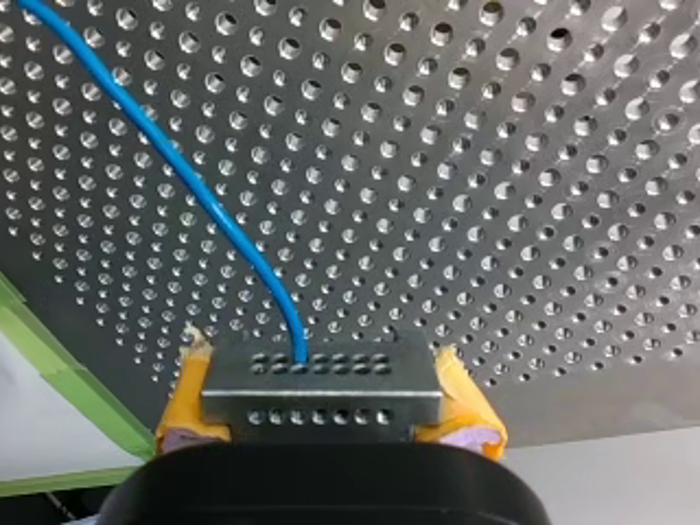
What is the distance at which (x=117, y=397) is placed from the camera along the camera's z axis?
482 millimetres

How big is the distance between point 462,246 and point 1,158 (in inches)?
9.79

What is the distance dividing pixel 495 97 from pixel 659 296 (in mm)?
139

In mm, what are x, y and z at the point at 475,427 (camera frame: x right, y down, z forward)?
(21, 28, 112)

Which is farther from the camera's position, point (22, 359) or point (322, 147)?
point (22, 359)

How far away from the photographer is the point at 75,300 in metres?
0.41

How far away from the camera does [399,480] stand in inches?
3.18

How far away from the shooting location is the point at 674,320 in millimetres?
348

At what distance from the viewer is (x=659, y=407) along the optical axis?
0.39 meters

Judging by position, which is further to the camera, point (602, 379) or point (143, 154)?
point (602, 379)

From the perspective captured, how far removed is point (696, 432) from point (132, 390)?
14.66 inches

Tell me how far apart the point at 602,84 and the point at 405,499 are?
238mm

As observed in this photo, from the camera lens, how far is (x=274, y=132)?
0.31m

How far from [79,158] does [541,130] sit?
22.7cm

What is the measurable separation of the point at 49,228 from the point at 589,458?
369mm

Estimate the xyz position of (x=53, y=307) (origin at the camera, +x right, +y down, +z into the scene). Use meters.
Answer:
(-0.195, 0.029, 0.423)

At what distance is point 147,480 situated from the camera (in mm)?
80

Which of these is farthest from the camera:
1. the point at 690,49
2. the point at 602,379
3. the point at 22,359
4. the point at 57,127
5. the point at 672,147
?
the point at 22,359

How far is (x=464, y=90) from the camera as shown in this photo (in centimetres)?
28.3

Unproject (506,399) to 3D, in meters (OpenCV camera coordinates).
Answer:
(0.096, 0.084, 0.411)

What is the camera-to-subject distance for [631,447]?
1.396ft

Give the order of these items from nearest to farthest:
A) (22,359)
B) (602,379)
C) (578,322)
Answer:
1. (578,322)
2. (602,379)
3. (22,359)

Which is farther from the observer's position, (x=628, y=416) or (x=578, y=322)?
(x=628, y=416)
